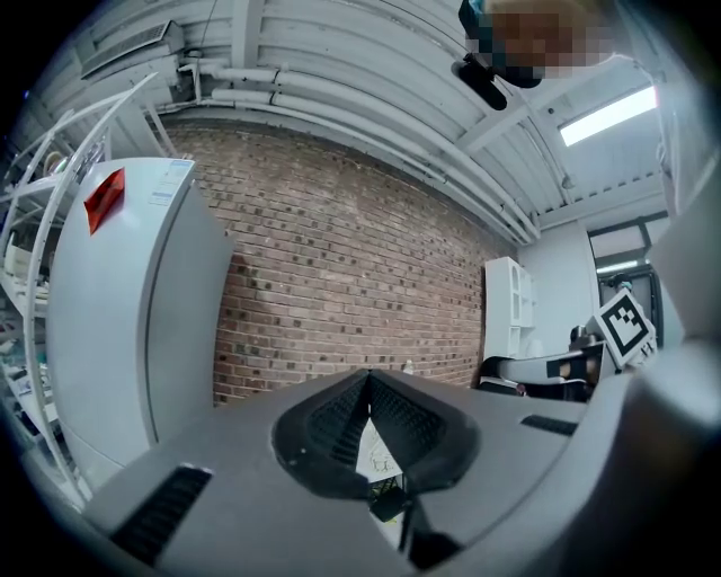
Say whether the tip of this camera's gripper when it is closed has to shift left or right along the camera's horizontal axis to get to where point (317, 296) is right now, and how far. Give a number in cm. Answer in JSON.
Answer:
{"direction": "left", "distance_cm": 26.9}

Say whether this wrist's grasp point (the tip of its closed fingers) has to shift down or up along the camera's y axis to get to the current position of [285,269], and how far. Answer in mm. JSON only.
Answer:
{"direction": "up", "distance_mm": 148}

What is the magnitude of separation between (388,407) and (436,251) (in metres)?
1.43

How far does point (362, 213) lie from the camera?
1.10 meters

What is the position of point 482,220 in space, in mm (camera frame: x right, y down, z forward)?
(1474, -835, 1791)

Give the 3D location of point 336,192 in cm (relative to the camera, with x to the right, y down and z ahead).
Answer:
(-18.6, -63.9, 104.8)

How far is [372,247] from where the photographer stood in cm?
110.3

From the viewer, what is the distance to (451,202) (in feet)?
5.08

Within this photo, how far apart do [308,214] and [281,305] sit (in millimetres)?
559

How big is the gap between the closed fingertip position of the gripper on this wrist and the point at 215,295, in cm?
82.5

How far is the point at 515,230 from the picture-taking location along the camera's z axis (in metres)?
1.80

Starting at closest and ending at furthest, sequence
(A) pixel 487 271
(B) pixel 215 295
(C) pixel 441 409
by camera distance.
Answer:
(C) pixel 441 409
(B) pixel 215 295
(A) pixel 487 271

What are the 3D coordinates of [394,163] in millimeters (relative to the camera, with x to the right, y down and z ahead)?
(269, -1084, 1293)

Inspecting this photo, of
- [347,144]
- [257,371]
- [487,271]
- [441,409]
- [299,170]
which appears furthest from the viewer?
[487,271]

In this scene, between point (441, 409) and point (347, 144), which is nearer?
point (441, 409)

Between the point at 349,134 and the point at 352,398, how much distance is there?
1.46 m

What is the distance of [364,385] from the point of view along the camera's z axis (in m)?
0.10

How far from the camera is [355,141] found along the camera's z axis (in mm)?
1118

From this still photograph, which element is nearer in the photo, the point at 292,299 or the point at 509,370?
the point at 292,299

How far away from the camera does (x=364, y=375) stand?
0.10 metres

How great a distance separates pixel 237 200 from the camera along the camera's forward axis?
794mm

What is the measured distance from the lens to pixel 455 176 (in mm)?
1247

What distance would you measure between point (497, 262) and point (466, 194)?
0.74 m

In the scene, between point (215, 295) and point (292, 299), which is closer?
point (215, 295)

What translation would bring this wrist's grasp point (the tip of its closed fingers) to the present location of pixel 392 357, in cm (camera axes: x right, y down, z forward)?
(17.9, 41.1, 95.6)

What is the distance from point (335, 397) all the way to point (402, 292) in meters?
1.12

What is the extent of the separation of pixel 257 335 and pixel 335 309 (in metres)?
0.44
